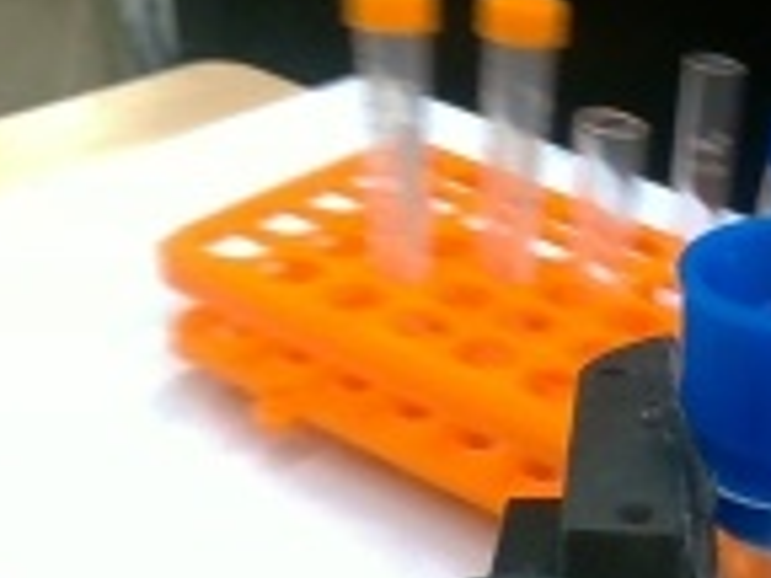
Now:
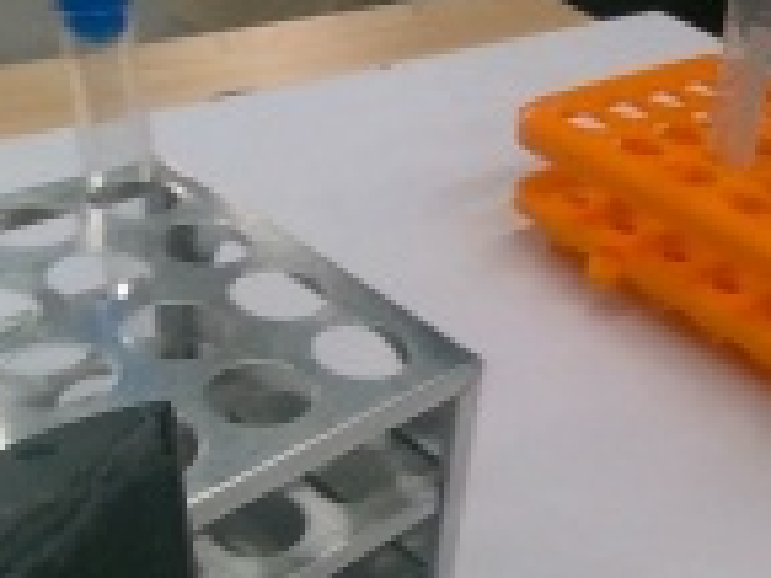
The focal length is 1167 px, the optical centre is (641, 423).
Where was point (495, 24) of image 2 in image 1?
[197, 105]
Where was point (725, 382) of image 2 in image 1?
[425, 519]
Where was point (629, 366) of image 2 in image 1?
[314, 519]
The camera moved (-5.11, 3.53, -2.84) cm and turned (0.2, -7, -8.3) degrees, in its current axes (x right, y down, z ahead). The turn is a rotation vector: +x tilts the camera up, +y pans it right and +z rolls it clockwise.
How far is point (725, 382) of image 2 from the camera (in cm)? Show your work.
Same point in image 1: (425, 519)
Lens distortion: small
With the camera's turn undone = (425, 519) rotated by (-0.2, 7, 8.3) degrees = (558, 500)
Parallax in x = 558 - 725 = -167 px
Pixels from centre = 558 - 641 = -83 px
Depth = (focal length × move right - pixels from centre × move ahead) / parallax = (1167 × (-5.11) - (-83) × (-2.84)) / (-167) = (-5963.37 - 235.72) / (-167) = -6199.09 / (-167) = 37.1 cm
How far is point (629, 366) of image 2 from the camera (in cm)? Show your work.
Same point in image 1: (314, 519)
Lens distortion: small
With the camera's turn undone = (314, 519) rotated by (-0.2, 7, 8.3) degrees = (453, 484)
Parallax in x = 453 - 629 = -176 px
Pixels from centre = 453 - 641 = -188 px
Depth = (focal length × move right - pixels from centre × move ahead) / parallax = (1167 × (-5.11) - (-188) × (-2.84)) / (-176) = (-5963.37 - 533.92) / (-176) = -6497.29 / (-176) = 36.9 cm
